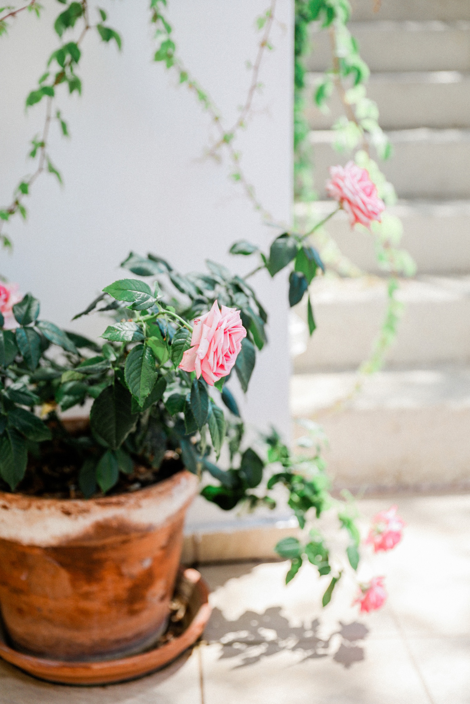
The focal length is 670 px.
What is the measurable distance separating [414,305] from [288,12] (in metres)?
1.02

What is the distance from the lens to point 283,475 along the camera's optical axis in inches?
51.6

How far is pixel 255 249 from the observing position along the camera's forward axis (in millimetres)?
1097

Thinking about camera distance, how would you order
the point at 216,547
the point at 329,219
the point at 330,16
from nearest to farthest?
1. the point at 330,16
2. the point at 216,547
3. the point at 329,219

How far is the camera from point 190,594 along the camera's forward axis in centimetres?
140

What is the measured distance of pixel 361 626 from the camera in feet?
4.35

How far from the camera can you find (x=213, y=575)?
4.93 ft

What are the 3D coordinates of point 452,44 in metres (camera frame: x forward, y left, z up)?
(2.62, -0.85, 1.21)

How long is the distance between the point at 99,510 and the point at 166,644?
33 cm

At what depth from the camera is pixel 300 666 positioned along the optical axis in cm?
122

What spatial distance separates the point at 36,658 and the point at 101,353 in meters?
0.54

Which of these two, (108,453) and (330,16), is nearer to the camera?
(108,453)

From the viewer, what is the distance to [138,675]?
1.20 m

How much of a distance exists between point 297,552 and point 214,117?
2.74 ft

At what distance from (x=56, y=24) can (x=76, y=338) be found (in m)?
0.53

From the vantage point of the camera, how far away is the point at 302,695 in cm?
115

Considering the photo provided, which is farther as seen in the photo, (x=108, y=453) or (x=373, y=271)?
(x=373, y=271)

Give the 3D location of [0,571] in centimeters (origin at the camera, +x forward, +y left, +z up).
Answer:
(118, 41, -38)

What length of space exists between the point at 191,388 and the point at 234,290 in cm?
24

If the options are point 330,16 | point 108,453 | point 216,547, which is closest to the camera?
point 108,453

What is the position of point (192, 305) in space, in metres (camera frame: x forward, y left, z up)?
(1.03, 0.07, 0.07)

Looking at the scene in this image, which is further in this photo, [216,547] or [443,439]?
[443,439]

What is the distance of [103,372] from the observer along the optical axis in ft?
3.36
